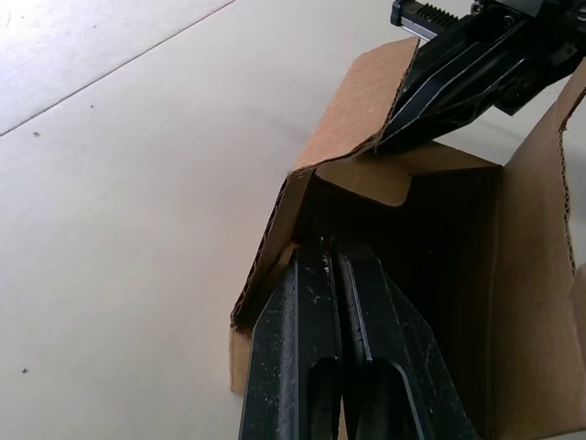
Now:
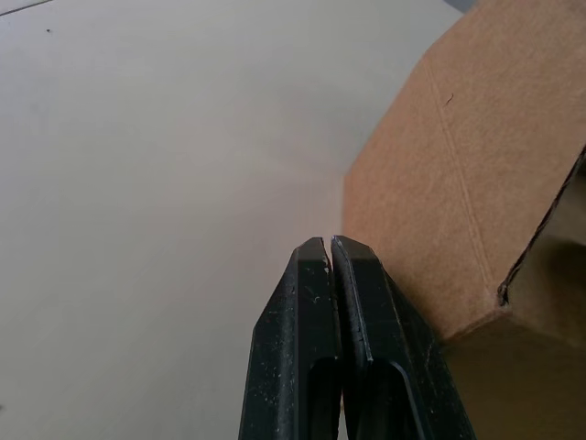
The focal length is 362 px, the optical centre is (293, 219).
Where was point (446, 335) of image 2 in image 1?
on the gripper
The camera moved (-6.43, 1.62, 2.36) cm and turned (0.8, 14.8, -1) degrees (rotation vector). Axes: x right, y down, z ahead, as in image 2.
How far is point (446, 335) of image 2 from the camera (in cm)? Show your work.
Match in image 1: it moves with the camera, so can't triangulate
Depth: about 6.7 cm
